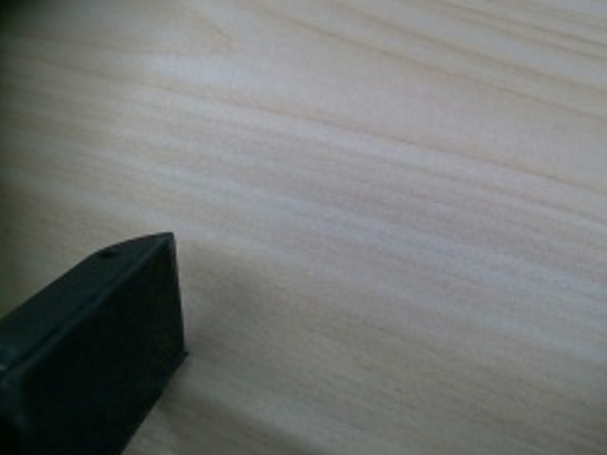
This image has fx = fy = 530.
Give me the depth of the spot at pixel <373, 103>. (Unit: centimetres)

~11.9 centimetres

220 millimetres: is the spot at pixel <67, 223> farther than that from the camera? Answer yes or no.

No

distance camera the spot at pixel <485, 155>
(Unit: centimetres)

~10.9 centimetres

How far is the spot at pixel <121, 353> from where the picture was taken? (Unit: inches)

~2.8 inches

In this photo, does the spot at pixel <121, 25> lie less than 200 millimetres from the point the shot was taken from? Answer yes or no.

Yes

